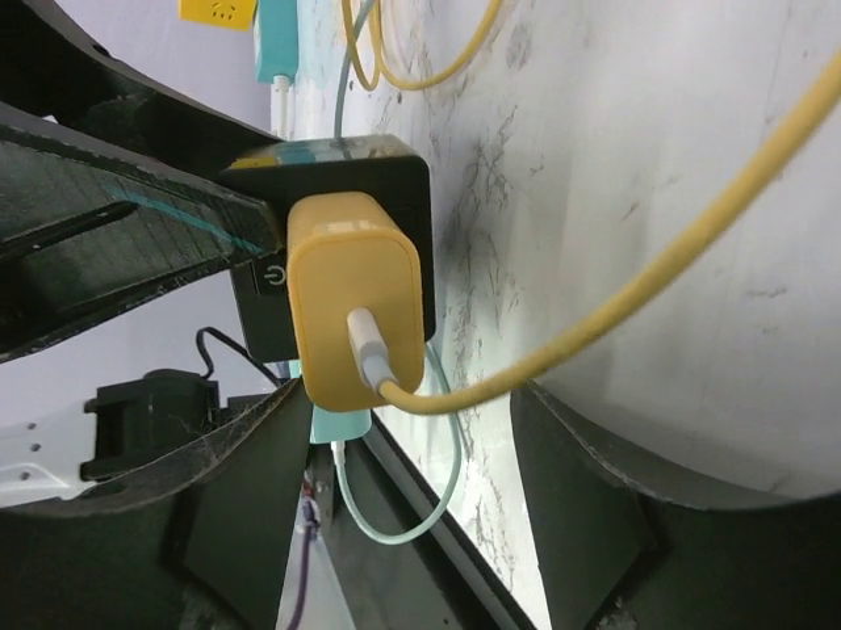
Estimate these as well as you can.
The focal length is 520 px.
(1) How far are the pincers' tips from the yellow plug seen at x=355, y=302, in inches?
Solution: Roughly 2.0 inches
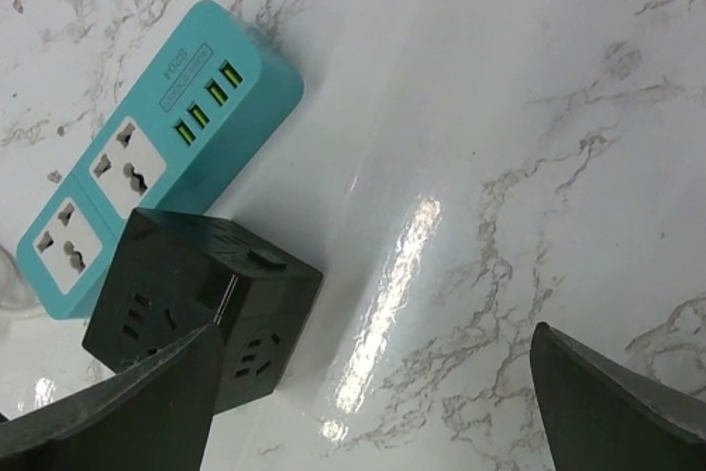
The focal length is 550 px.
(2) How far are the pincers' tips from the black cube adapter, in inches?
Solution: Roughly 2.8 inches
